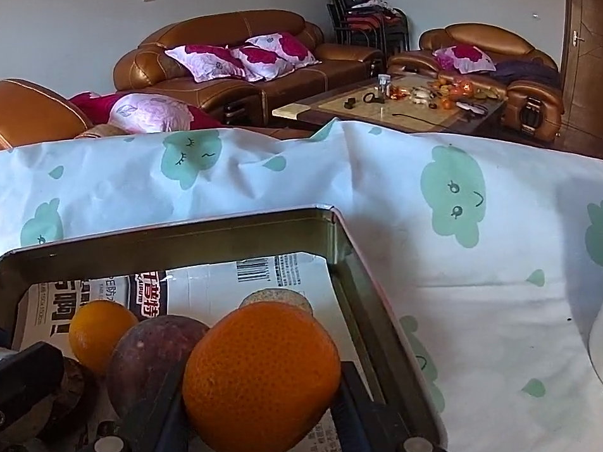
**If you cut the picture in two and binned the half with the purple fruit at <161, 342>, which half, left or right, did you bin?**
left

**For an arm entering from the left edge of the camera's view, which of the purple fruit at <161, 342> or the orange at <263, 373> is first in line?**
the purple fruit

